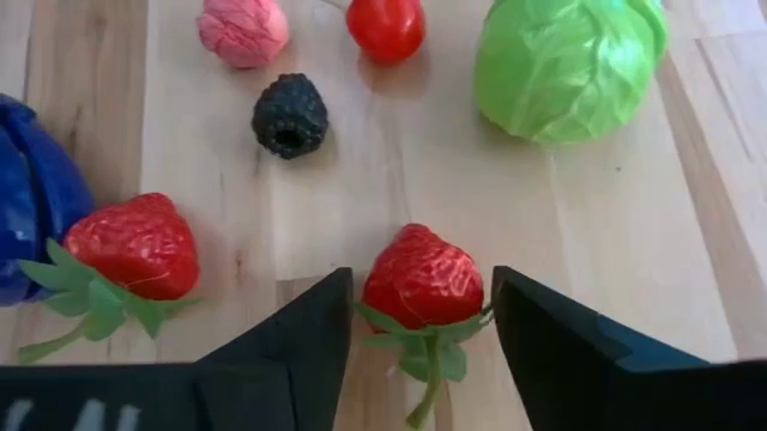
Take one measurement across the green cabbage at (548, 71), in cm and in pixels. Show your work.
Actual span ≈ 4.6 cm
Endpoints: (475, 71), (653, 71)
Apparent span = 653 − 475 = 178 px
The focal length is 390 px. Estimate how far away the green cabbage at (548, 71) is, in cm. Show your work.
Depth = focal length × actual span / apparent span = 390 × 4.6 / 178 = 10.1 cm
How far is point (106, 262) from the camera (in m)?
0.093
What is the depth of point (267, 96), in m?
0.116
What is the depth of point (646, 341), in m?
0.065
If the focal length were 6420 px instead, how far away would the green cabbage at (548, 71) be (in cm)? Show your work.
Depth = focal length × actual span / apparent span = 6420 × 4.6 / 178 = 165.9 cm
